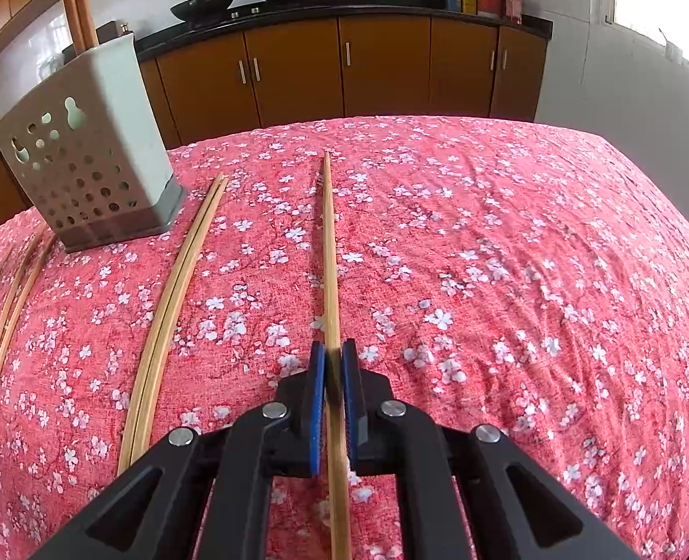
The point at column 332, row 294 vs the point at column 330, row 175, which is nearer the lens? Reply in plain English.

In the depth comparison of the point at column 332, row 294 and the point at column 330, row 175, the closer one is the point at column 332, row 294.

In this photo, does the point at column 548, row 102 lie less than 50 centimeters from the point the shot was taken from?

no

Can you tell me which is farther away, the perforated metal utensil holder located at column 87, row 161 or the point at column 203, row 203? Reply in plain English.

Checking the perforated metal utensil holder located at column 87, row 161 against the point at column 203, row 203, the farther from the camera turns out to be the point at column 203, row 203.

Depth difference? the point at column 189, row 50 vs. the point at column 277, row 503. Reply in plain English.

Along the optical axis, the point at column 189, row 50 lies beyond the point at column 277, row 503 by 75.4 centimeters.

Check whether the distance from the camera to the point at column 465, row 302 is below 8.2 centimeters.

no

how far is it the perforated metal utensil holder located at column 87, row 161 to the point at column 330, row 175
Reply in plain English.

Measured point to point, the perforated metal utensil holder located at column 87, row 161 and the point at column 330, row 175 are 18.5 centimeters apart.

